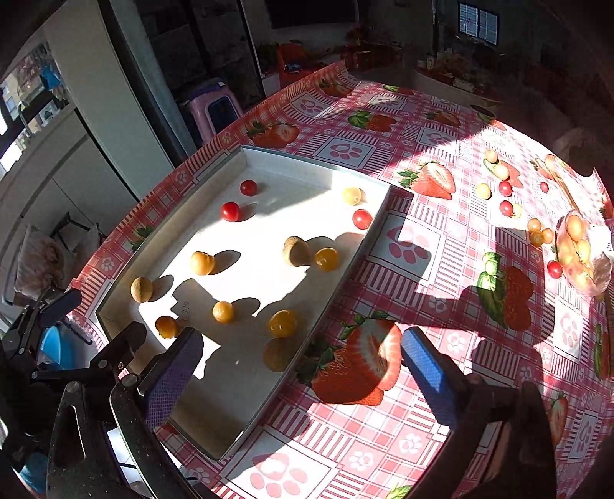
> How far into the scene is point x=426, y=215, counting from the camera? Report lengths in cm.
That's 23.8 centimeters.
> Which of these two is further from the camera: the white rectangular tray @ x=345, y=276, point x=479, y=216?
Probably point x=479, y=216.
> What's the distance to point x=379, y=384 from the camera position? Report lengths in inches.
Roughly 6.4 inches from the viewpoint.
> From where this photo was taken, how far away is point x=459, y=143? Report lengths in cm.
I'd say 30.8 centimeters.
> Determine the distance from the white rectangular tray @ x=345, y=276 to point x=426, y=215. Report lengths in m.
Somewhere around 0.138 meters.
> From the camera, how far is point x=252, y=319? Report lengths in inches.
8.0 inches, roughly.
